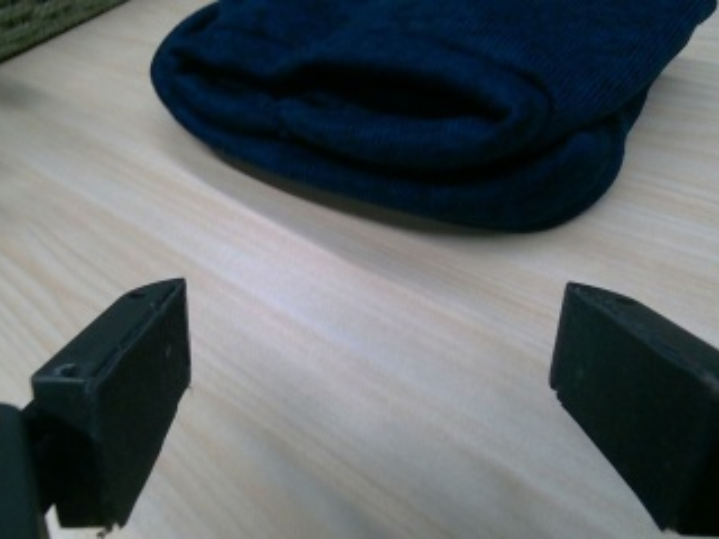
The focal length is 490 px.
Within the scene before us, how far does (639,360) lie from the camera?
2.99 inches

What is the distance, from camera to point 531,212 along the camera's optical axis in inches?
6.41

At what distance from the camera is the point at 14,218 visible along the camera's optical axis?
0.201 meters

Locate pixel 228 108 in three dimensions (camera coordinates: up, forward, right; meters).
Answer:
(0.062, 0.186, -0.051)

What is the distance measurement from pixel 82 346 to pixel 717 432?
0.277 ft

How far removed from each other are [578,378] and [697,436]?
0.025 metres

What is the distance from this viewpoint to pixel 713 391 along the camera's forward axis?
0.064 m

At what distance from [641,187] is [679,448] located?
5.49 inches

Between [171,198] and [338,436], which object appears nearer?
[338,436]

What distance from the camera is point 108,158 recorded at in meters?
0.224

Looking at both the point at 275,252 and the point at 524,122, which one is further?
the point at 275,252

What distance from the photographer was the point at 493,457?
0.409ft

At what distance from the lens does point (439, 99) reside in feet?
0.500

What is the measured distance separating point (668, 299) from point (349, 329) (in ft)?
0.312

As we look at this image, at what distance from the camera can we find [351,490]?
0.398 ft

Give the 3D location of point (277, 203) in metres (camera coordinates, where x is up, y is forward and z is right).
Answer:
(0.026, 0.193, -0.033)

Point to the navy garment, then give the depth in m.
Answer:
(432, 102), 0.153 m

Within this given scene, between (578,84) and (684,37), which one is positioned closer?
(578,84)
